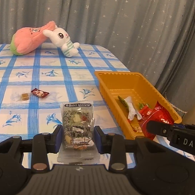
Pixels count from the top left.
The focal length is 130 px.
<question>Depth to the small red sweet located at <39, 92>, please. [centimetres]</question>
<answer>37.9 cm.</answer>
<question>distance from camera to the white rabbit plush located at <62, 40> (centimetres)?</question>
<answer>55.5 cm.</answer>
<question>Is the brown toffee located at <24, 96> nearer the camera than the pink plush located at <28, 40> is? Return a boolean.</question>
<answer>True</answer>
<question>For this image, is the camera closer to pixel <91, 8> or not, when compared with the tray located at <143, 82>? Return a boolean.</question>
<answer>False</answer>
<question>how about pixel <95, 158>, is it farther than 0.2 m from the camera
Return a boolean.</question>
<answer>False</answer>
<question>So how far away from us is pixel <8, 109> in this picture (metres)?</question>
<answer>0.314 m.</answer>
